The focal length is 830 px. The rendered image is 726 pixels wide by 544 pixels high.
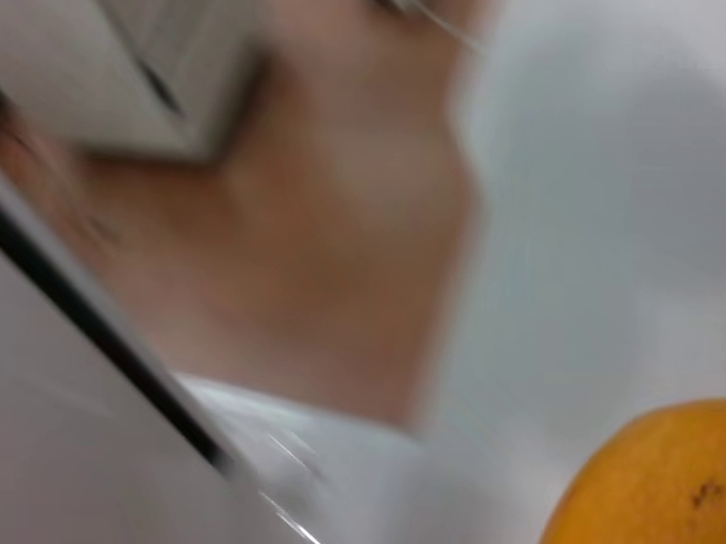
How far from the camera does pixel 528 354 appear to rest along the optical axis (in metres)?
0.336

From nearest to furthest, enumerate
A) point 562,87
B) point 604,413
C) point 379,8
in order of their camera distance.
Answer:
1. point 604,413
2. point 562,87
3. point 379,8

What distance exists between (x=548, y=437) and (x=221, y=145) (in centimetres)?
106.2

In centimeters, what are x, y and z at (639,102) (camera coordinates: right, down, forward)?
(13.0, -8.0, 39.1)

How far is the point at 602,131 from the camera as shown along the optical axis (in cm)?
38.7

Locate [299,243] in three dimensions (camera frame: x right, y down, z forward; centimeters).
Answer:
(-9.0, -4.1, 118.5)

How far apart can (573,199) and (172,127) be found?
0.949 m

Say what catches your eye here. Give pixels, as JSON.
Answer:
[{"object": "banana", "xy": [678, 497]}]

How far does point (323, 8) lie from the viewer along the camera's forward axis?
139.6cm

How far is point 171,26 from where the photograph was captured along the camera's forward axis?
113.3 centimetres

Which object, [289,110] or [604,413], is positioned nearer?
[604,413]

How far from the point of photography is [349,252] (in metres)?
1.132

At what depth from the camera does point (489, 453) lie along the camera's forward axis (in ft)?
1.042

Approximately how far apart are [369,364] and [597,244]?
0.694 m

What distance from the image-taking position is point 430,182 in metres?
1.155

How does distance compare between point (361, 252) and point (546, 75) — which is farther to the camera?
point (361, 252)

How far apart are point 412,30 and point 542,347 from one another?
3.516ft

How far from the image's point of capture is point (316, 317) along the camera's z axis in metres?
1.097
